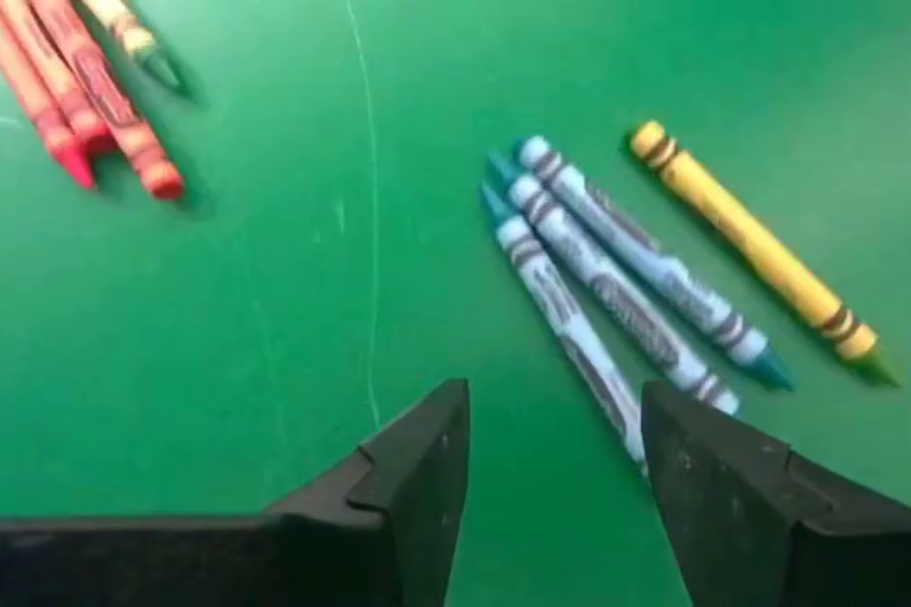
Length of the yellow crayon (longest side) in meters? A rough figure will do.
Answer: I'd say 0.09 m.
Estimate the camera's range to the yellow crayon. Answer in meters. A rough figure will do.
Answer: I'd estimate 0.14 m.
